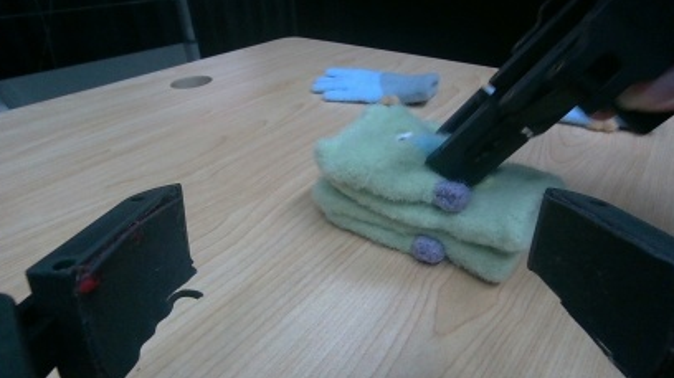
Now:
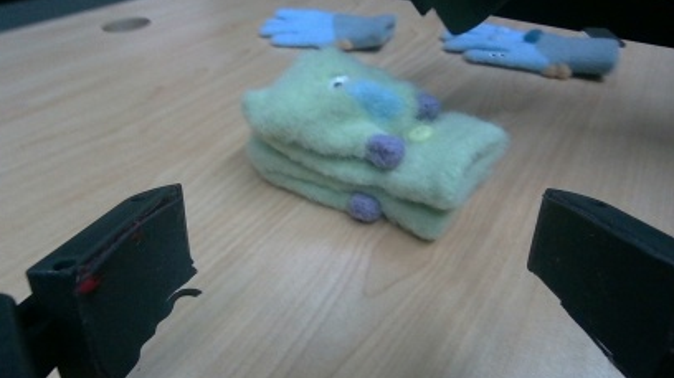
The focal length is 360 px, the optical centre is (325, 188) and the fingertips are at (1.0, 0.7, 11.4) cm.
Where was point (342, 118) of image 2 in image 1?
[409, 167]
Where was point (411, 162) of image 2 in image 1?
[476, 207]
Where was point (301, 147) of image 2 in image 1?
[370, 193]
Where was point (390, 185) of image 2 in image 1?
[456, 228]
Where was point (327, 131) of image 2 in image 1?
[396, 179]
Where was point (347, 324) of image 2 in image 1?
[421, 361]
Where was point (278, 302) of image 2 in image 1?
[353, 337]
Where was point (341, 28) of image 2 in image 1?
[388, 86]
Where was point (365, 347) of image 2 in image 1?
out of view
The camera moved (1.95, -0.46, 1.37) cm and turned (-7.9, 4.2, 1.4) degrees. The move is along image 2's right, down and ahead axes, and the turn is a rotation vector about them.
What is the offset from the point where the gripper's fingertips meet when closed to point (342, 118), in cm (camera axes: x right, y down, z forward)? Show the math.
Match in image 1: (409, 167)
Lens distortion: small
Without the rotation = (409, 167) rotated by (7.9, -4.2, -1.4) degrees = (382, 115)
Disparity in x = 382 - 342 = 40 px
Pixels from centre = 382 - 325 = 57 px
Depth = (focal length * move right - pixels from centre * move ahead) / disparity = (360 * 1.95 - 57 * 1.37) / 40 = (702 - 78.09) / 40 = 623.91 / 40 = 15.6 cm
Right of the camera = (x - centre x) * depth / focal length = (342 - 325) * 15.6 / 360 = 0.7 cm
Down from the camera = (y - centre y) * depth / focal length = (118 - 188) * 15.6 / 360 = -3.0 cm
Offset = (right, down, depth) - fingertips = (0.7, -3.0, 15.6) - (1.0, 0.7, 11.4) = (-0.3, -3.7, 4.2) cm
Would closing now pinch that exact spot? no
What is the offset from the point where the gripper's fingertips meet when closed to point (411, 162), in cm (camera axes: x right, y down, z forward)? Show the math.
Match in image 1: (476, 207)
Lens distortion: small
Without the rotation = (476, 207) rotated by (7.9, -4.2, -1.4) degrees = (446, 154)
Disparity in x = 446 - 411 = 35 px
Pixels from centre = 446 - 325 = 121 px
Depth = (focal length * move right - pixels from centre * move ahead) / disparity = (360 * 1.95 - 121 * 1.37) / 35 = (702 - 165.77) / 35 = 536.23 / 35 = 15.3 cm
Right of the camera = (x - centre x) * depth / focal length = (411 - 325) * 15.3 / 360 = 3.7 cm
Down from the camera = (y - centre y) * depth / focal length = (162 - 188) * 15.3 / 360 = -1.1 cm
Offset = (right, down, depth) - fingertips = (3.7, -1.1, 15.3) - (1.0, 0.7, 11.4) = (2.7, -1.8, 3.9) cm
Would closing now pinch that exact spot? no
